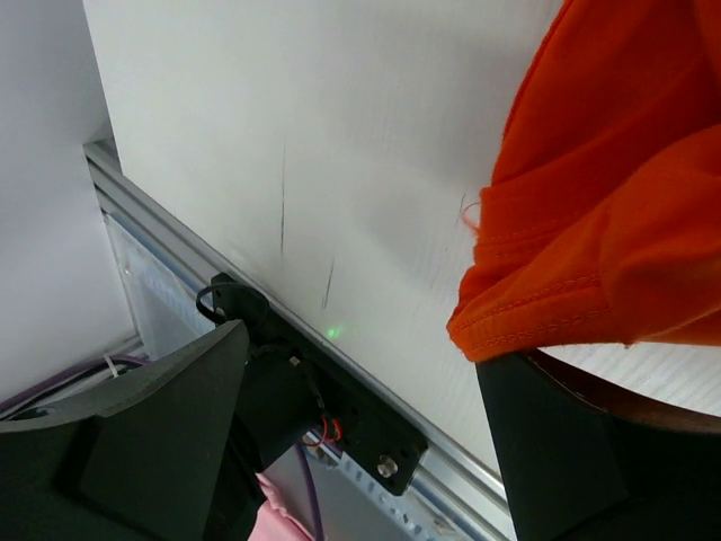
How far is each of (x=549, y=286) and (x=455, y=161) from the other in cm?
7.8

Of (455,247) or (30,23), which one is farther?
(30,23)

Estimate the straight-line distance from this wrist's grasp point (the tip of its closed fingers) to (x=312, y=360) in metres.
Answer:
0.142

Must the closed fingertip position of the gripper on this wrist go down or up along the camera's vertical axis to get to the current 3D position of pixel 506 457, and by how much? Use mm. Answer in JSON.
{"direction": "down", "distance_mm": 31}

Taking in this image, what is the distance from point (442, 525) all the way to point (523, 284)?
0.239 metres

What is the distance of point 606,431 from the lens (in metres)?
0.069

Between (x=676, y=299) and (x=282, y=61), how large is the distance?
18.5 centimetres

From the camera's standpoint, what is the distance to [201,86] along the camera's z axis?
0.833 ft

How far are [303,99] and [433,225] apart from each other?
8.5 centimetres

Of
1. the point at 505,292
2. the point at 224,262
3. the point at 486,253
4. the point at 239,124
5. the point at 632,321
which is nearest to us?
the point at 632,321

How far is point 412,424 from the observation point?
0.274 metres

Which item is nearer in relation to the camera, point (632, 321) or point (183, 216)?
point (632, 321)

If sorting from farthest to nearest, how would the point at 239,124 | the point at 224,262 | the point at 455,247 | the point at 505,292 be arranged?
1. the point at 224,262
2. the point at 239,124
3. the point at 455,247
4. the point at 505,292

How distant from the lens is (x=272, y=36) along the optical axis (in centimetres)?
20.0

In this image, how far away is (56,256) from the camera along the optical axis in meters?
0.455

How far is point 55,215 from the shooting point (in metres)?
0.432

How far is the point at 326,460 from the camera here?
36.7cm

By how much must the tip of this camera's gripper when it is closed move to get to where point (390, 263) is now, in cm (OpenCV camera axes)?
(1.5, -2.4, 6.6)

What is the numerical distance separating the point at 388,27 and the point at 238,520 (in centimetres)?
23.1

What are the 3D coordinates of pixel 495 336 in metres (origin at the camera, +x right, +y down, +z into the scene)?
(0.035, 0.016, 0.118)

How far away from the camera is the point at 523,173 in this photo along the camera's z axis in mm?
129

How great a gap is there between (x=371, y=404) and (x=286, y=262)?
0.346 ft

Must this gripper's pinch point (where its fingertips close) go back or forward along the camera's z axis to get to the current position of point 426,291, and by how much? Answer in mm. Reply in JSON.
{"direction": "forward", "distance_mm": 58}

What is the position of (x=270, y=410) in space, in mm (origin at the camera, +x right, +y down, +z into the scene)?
(-55, 79, 262)

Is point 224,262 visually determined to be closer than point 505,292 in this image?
No

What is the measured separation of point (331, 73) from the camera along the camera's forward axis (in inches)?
7.36

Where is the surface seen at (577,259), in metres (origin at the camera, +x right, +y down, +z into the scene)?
(0.049, -0.004, 0.101)
